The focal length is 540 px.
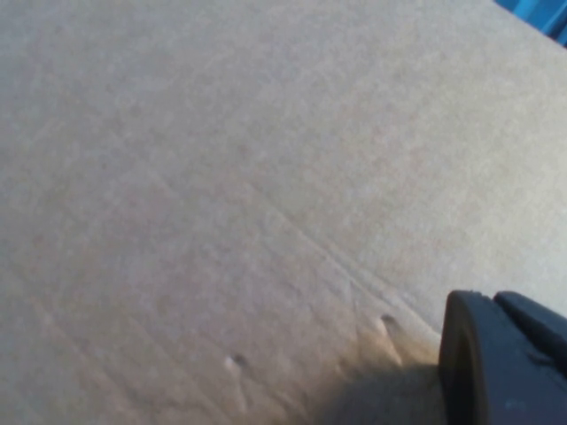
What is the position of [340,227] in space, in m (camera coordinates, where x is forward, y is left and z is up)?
(0.129, -0.013, -0.002)

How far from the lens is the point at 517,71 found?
7.10 inches

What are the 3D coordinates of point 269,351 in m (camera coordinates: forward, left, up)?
(0.108, 0.003, -0.027)

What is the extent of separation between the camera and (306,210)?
0.130 m

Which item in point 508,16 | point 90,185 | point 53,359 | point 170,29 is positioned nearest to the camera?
point 53,359

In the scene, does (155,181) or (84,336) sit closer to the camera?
(84,336)

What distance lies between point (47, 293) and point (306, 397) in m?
0.054

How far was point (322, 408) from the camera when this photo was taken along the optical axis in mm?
104

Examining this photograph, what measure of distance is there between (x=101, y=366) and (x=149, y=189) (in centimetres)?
4.1

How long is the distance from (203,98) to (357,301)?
0.067m

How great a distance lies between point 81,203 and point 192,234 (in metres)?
0.025

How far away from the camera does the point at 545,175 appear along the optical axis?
15.4 cm

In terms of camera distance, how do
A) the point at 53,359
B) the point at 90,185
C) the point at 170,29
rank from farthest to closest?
the point at 170,29 > the point at 90,185 > the point at 53,359

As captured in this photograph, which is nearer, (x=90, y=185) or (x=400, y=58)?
(x=90, y=185)

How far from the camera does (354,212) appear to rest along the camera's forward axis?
0.133m

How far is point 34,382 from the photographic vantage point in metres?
0.096

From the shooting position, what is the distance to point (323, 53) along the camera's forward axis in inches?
6.45

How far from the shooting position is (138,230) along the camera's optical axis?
11.7 cm

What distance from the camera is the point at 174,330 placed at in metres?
0.107

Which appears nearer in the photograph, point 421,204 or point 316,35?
point 421,204

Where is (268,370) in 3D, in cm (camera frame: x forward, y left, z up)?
(10.6, 0.3, -3.0)

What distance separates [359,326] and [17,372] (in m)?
0.066

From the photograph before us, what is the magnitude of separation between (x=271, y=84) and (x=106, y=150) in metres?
0.050
